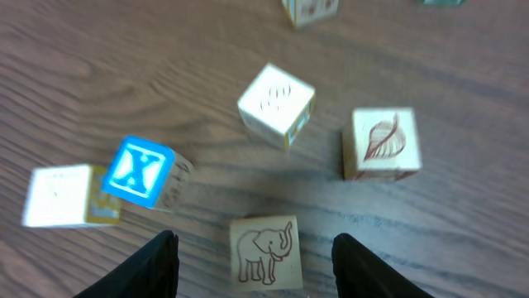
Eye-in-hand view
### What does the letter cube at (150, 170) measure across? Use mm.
The letter cube at (150, 170): about 37 mm.

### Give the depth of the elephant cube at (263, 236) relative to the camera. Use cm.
The elephant cube at (263, 236) sits about 12 cm away.

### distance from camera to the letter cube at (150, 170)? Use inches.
Approximately 5 in.

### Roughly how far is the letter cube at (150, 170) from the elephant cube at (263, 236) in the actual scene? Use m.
Approximately 0.06 m.

